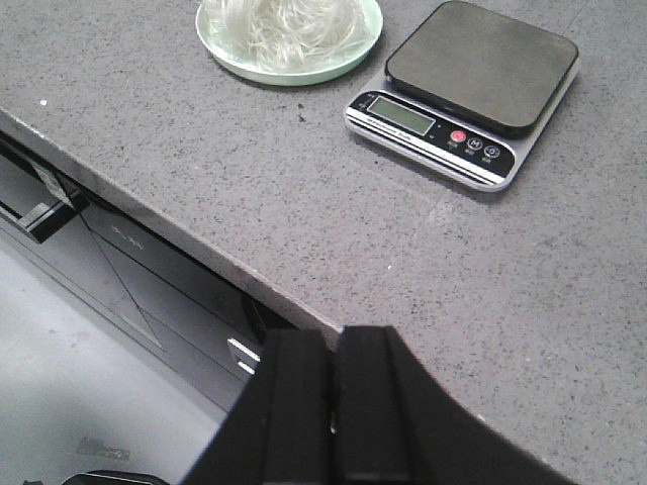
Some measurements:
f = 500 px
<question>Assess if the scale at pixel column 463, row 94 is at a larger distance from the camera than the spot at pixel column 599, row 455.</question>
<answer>yes</answer>
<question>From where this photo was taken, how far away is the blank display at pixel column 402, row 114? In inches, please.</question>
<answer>approximately 16.4 inches</answer>
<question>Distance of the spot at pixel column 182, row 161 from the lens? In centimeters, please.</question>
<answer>approximately 41.1 centimeters</answer>
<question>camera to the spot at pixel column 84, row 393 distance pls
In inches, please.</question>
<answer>approximately 42.2 inches</answer>
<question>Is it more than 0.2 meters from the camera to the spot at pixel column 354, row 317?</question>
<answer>yes</answer>
